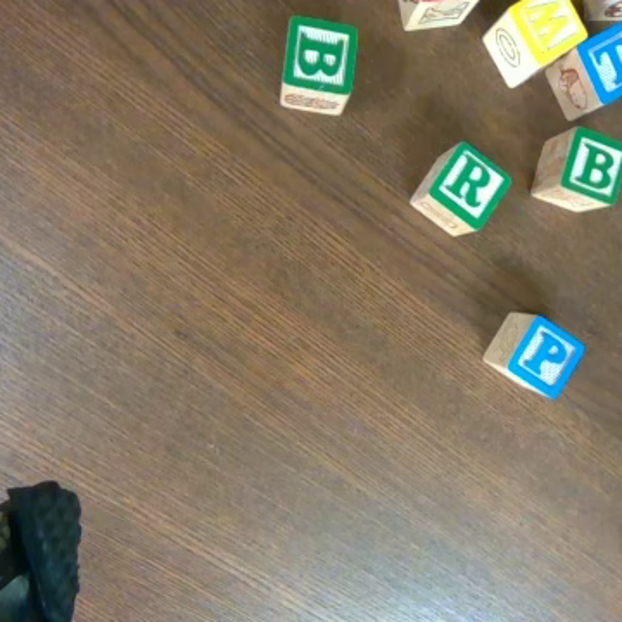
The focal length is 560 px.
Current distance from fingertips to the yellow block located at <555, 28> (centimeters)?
24.9 centimeters
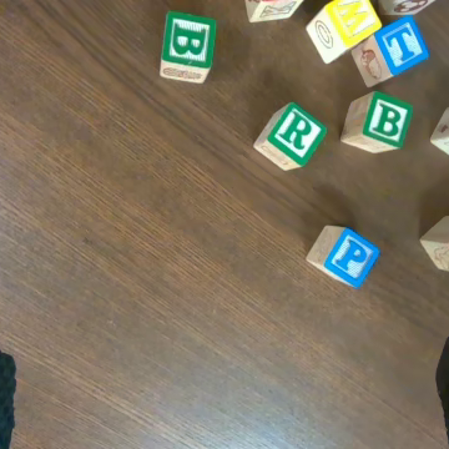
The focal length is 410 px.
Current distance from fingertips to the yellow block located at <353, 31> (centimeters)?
24.4 centimeters
